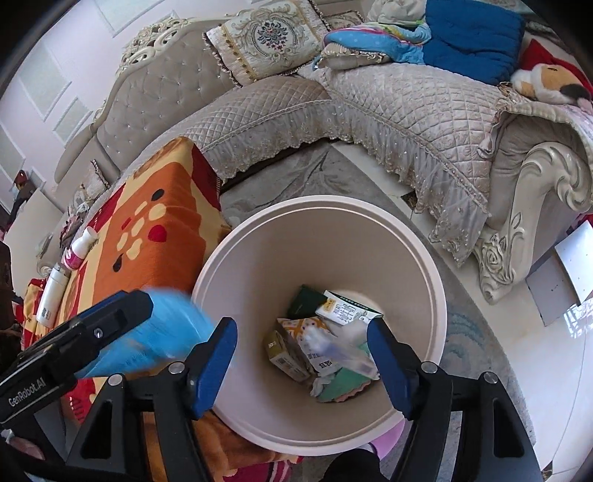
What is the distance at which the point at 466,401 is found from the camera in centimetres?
5.6

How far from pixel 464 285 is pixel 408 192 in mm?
394

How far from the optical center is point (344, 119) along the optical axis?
0.85 metres

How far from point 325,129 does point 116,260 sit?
1.05 m

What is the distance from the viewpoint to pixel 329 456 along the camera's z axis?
1.365 feet

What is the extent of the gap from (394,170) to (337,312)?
1.771 feet

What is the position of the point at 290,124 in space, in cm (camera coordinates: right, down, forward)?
(-4.0, -64.4, 91.7)

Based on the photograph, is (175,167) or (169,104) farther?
(169,104)

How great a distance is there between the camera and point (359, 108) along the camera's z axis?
2.251ft

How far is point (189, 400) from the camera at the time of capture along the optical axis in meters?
0.06

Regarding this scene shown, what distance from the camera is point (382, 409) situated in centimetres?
17.0

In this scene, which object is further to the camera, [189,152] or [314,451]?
[189,152]

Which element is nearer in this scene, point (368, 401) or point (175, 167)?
point (368, 401)

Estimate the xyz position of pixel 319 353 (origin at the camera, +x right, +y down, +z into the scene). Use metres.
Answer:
(0.032, 0.137, 0.328)

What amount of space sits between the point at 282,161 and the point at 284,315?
0.91 metres

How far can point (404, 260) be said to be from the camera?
0.22 meters

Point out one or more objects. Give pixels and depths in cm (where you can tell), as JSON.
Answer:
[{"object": "milk carton", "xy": [344, 309], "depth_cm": 40.1}, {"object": "white round bin", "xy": [318, 202], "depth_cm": 25.3}, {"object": "white tube", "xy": [51, 296]}, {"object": "dark green packet", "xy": [305, 298], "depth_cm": 41.7}, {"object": "white bottle", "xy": [79, 248]}, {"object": "blurred light-blue packet", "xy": [166, 333]}]

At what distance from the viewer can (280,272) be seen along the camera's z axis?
0.35 metres
